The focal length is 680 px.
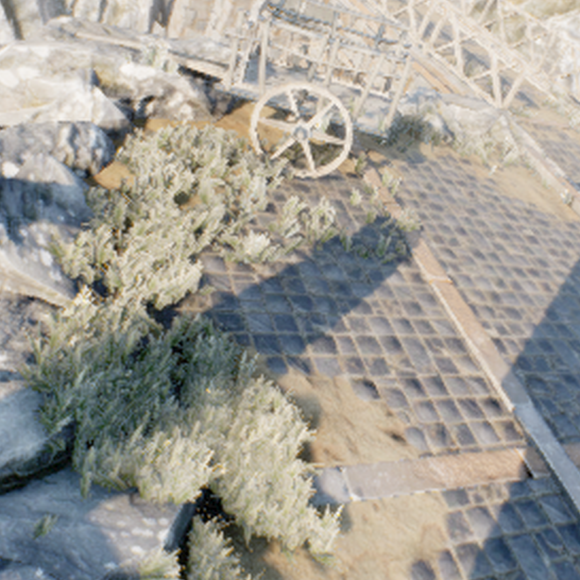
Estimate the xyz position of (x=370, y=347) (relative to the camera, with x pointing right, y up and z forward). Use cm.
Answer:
(76, -49, 624)

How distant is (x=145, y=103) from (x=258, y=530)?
16.9ft

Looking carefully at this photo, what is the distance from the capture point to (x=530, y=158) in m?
11.2

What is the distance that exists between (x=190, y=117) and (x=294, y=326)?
3483 millimetres

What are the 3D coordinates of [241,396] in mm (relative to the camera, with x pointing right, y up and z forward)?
(-309, -717, 5096)

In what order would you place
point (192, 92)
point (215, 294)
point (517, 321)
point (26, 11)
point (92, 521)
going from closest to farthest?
point (92, 521) → point (215, 294) → point (517, 321) → point (192, 92) → point (26, 11)

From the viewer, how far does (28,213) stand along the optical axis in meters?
5.83

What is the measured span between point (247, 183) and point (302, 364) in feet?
8.34

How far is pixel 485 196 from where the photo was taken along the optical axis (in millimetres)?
9695

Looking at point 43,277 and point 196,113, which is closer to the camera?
point 43,277

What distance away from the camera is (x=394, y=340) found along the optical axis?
642 centimetres

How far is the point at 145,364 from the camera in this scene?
15.6ft

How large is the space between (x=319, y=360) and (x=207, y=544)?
207 cm

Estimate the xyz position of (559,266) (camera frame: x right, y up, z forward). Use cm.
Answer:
(365, 33, 878)

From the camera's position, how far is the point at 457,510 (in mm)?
5173

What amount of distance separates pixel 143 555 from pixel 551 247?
7145mm

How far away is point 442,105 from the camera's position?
36.6ft

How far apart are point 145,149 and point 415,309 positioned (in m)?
3.25

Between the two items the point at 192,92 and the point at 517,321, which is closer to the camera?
the point at 517,321

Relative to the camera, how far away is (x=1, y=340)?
4645mm

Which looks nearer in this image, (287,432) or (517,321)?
(287,432)

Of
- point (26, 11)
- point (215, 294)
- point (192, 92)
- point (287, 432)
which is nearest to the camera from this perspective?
point (287, 432)

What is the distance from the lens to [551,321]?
7.63m
